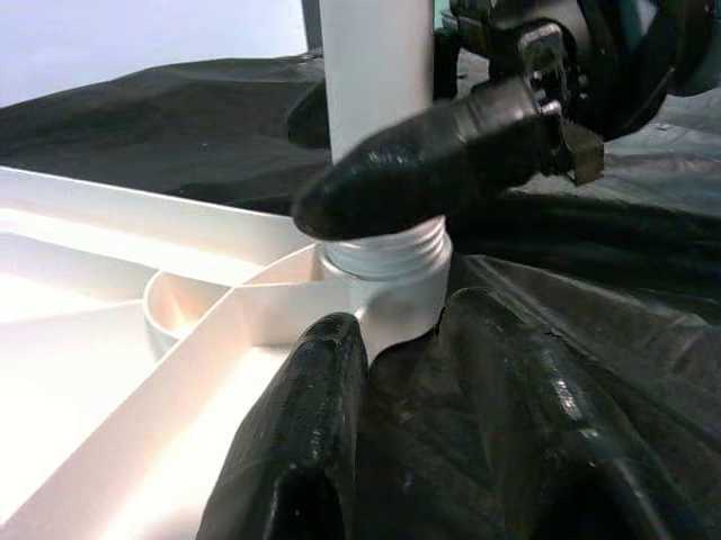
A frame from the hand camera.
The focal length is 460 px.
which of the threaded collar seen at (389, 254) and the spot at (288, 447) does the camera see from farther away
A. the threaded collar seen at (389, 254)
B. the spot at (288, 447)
A
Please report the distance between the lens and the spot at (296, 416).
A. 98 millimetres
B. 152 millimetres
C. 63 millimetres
C
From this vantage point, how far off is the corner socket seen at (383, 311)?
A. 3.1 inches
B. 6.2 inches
B
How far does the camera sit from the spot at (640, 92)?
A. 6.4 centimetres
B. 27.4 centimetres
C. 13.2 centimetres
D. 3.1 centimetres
C
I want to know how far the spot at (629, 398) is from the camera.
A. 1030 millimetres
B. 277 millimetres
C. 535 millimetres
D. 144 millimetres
D
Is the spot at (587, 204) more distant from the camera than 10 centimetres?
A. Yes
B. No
A
